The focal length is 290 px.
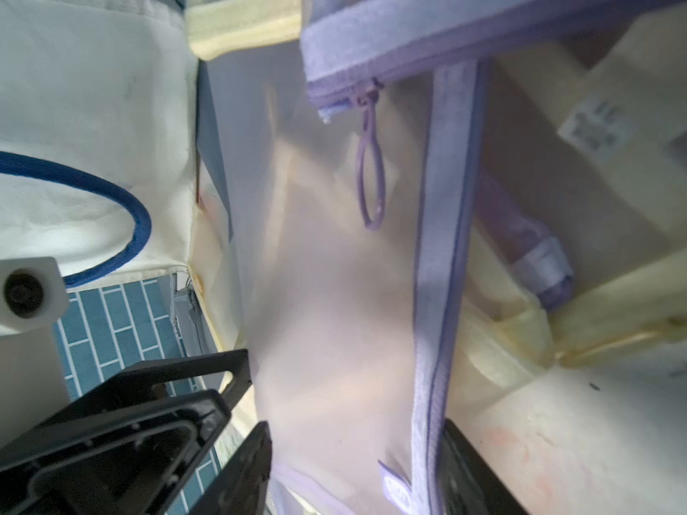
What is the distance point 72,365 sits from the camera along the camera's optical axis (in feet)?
2.117

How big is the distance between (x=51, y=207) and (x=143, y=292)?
23.34 inches

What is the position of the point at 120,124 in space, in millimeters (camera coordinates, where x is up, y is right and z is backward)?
(106, -191, -254)

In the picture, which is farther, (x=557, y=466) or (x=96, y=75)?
(x=96, y=75)

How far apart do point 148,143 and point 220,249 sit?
0.375 feet

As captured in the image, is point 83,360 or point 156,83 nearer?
point 156,83

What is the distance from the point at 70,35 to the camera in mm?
207

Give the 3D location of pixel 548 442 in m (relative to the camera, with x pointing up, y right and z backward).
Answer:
(-0.060, 0.072, -0.099)

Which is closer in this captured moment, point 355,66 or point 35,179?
point 355,66

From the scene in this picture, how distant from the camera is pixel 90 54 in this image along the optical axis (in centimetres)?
21.8

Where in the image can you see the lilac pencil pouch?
[332, 289]

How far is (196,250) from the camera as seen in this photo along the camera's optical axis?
0.389 m

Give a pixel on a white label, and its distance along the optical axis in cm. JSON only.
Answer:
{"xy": [595, 129], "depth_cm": 6.5}

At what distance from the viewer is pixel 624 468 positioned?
0.084 m

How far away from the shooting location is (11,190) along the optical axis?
22.1 centimetres

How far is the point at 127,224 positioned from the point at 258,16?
11.47 inches

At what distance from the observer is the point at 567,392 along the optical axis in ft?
0.299

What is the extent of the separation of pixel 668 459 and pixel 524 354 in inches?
1.88

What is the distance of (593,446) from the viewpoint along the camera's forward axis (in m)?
0.088
